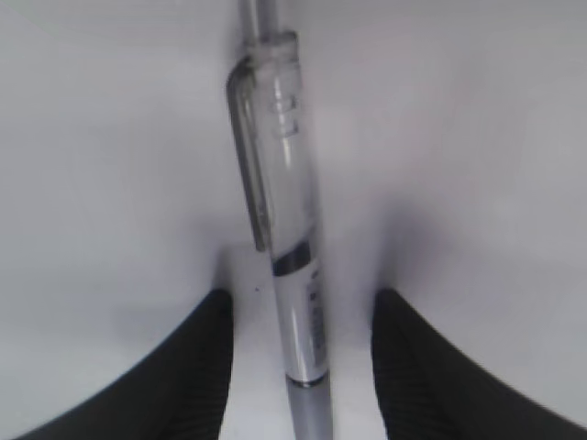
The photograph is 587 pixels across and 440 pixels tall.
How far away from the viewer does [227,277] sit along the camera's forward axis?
11.4 cm

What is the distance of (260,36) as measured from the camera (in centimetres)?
8.8

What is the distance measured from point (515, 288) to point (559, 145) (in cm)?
3.7

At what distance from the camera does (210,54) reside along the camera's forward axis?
0.306 feet

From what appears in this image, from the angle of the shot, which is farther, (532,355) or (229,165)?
(532,355)

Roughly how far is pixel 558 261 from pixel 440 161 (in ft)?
0.136

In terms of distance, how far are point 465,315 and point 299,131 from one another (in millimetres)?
68

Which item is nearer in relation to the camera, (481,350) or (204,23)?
(204,23)

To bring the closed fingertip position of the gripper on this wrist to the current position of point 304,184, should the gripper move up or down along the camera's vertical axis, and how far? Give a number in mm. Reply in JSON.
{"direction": "up", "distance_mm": 36}

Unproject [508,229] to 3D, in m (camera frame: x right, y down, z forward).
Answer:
(0.051, 0.006, 0.109)

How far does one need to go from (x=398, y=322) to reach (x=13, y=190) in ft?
0.303

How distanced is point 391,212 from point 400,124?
21 millimetres

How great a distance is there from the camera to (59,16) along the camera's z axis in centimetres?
9.1

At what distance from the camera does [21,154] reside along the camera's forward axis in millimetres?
102

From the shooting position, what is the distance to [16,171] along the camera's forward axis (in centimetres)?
10.4

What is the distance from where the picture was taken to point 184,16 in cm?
9.1

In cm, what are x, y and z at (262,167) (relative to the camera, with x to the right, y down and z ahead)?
(-0.7, -0.8, 9.7)

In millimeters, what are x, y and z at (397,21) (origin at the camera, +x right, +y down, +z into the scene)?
(21, -37, 91)

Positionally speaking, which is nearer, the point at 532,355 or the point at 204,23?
the point at 204,23

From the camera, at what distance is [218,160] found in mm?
102

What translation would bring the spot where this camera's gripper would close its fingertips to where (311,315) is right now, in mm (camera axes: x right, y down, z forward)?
(2, -5, -12)

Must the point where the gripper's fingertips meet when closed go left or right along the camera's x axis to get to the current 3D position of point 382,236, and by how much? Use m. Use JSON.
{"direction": "right", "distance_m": 0.019}

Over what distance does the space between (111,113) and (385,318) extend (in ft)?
0.249

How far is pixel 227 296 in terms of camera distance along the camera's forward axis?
0.114m

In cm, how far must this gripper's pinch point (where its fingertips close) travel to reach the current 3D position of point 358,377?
2.4
